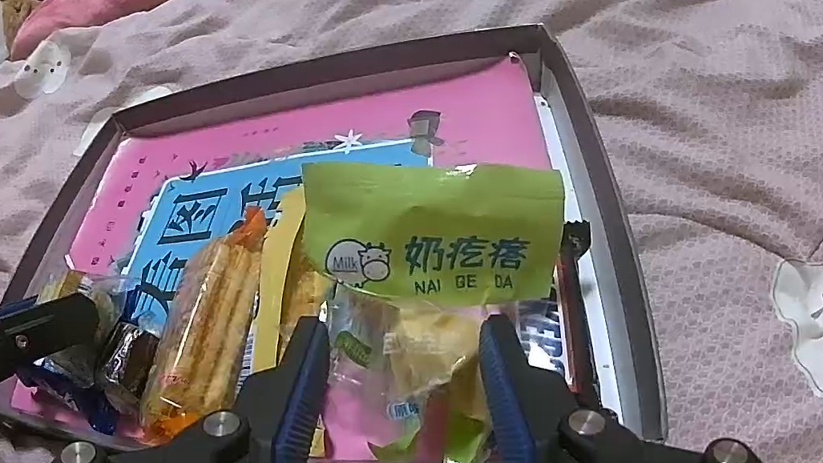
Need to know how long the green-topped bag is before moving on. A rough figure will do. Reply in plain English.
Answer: Estimated 76 mm.
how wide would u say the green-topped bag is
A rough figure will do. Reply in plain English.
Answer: Looks like 38 mm.
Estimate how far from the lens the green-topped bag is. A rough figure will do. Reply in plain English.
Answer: Approximately 140 mm.
